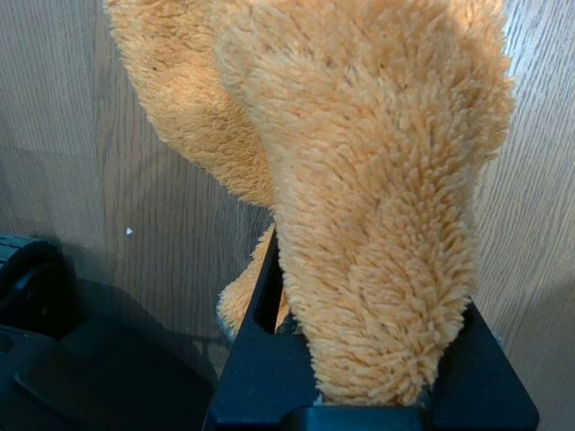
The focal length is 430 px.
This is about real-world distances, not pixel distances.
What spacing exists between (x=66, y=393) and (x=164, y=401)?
0.417 feet

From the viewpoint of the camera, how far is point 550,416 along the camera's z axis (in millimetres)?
550

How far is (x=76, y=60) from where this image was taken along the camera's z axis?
43.7 centimetres

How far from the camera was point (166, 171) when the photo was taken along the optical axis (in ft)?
1.545

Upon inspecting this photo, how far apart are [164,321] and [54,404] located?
8.95 inches

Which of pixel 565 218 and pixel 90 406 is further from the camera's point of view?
pixel 565 218

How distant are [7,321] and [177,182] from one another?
20.9 cm

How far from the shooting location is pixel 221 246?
0.498 m

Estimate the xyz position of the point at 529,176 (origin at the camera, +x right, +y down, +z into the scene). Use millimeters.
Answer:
(254, -42, 432)

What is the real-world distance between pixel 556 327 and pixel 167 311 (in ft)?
1.574

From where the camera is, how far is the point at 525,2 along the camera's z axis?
0.373m

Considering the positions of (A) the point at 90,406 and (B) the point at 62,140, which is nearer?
(A) the point at 90,406

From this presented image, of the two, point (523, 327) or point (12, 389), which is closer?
point (12, 389)

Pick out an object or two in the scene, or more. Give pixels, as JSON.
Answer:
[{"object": "cloth", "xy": [366, 174]}]

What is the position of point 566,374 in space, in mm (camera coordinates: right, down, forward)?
(359, 206, 523)

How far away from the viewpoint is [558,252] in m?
0.460

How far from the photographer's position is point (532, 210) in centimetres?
44.5

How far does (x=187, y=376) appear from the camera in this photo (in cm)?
50.4
